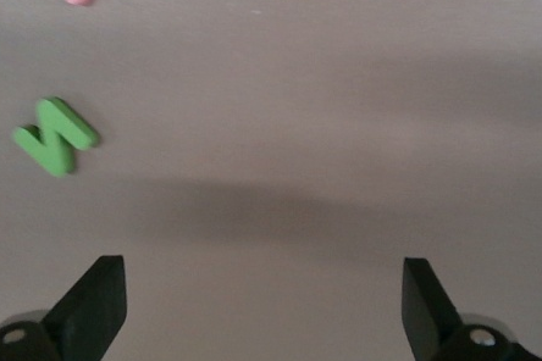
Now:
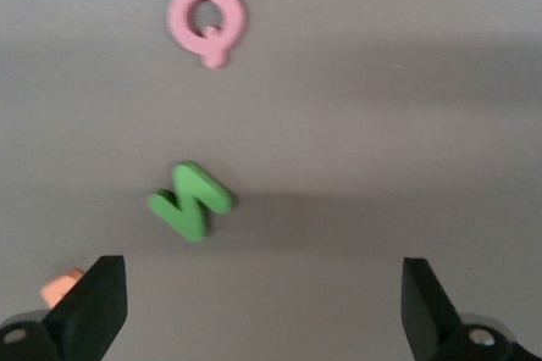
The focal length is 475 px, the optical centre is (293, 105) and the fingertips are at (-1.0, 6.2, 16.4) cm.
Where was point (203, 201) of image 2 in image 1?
[65, 136]
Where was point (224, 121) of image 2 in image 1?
[87, 58]
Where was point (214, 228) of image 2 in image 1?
[79, 166]
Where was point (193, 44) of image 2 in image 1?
out of view
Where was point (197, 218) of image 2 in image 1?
[59, 154]
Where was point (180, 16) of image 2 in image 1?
out of view
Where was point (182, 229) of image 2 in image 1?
[45, 164]
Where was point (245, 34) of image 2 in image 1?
out of view
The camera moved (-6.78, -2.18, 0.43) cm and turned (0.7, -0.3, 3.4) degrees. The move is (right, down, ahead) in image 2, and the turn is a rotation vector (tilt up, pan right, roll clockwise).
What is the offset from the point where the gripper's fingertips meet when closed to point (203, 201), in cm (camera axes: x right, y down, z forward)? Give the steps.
In image 1: (65, 136)
Lens distortion: small
Without the rotation = (65, 136) rotated by (-0.7, 0.3, -3.4) degrees = (70, 155)
Shift in x = 70 − 203 = -133 px
Pixels from centre = 70 − 293 = -223 px
Depth = (focal length × move right − pixels from centre × move ahead) ÷ shift = (475 × (-6.78) − (-223) × 0.43) ÷ (-133) = (-3220.5 − (-95.89)) ÷ (-133) = -3124.61 ÷ (-133) = 23.5 cm
Right of the camera = (x − centre x) × depth ÷ focal length = (203 − 293) × 23.5 ÷ 475 = -4.5 cm
Down from the camera = (y − centre y) × depth ÷ focal length = (201 − 105) × 23.5 ÷ 475 = 4.7 cm
From the fingertips = (right, down, depth) − fingertips = (-4.5, 4.7, 23.5) − (-1.0, 6.2, 16.4) = (-3.5, -1.5, 7.1) cm
Is that point where the fingertips would close? no
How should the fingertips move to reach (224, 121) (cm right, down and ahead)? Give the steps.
In image 1: (87, 58)
Lens distortion: small
Without the rotation = (87, 58) rotated by (-0.7, 0.3, -3.4) degrees = (88, 76)
Shift in x = 88 − 224 = -136 px
Pixels from centre = 88 − 293 = -205 px
Depth = (focal length × move right − pixels from centre × move ahead) ÷ shift = (475 × (-6.78) − (-205) × 0.43) ÷ (-136) = (-3220.5 − (-88.15)) ÷ (-136) = -3132.35 ÷ (-136) = 23.0 cm
Right of the camera = (x − centre x) × depth ÷ focal length = (224 − 293) × 23.0 ÷ 475 = -3.3 cm
Down from the camera = (y − centre y) × depth ÷ focal length = (121 − 105) × 23.0 ÷ 475 = 0.8 cm
From the fingertips = (right, down, depth) − fingertips = (-3.3, 0.8, 23.0) − (-1.0, 6.2, 16.4) = (-2.3, -5.4, 6.6) cm
Is that point where the fingertips would close? no
